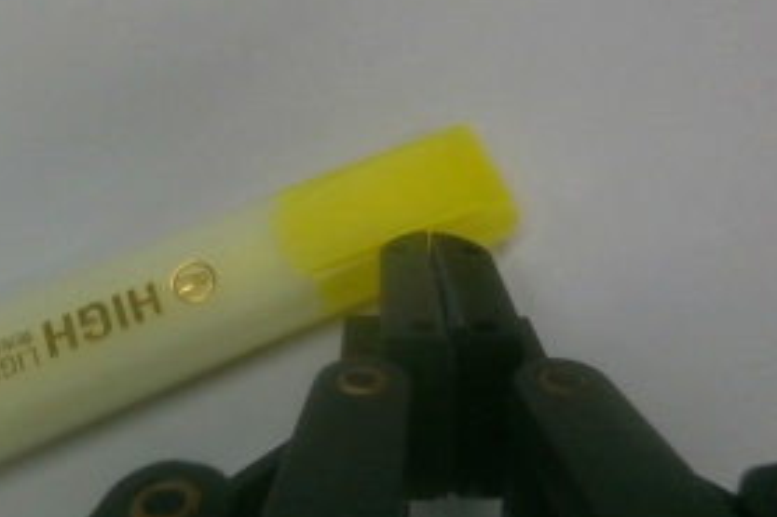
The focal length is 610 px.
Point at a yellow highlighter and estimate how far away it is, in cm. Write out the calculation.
Location: (155, 328)
Edges: (120, 255), (177, 383)
Span in the image = √((177 - 120)² + (383 - 255)²) = 140 px
Actual span ≈ 2.4 cm
Distance from the camera = focal length × actual span / span in the image = 610 × 2.4 / 140 = 10.5 cm
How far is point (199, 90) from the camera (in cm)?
12.8
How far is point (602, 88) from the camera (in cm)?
13.0
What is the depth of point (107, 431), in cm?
10.3
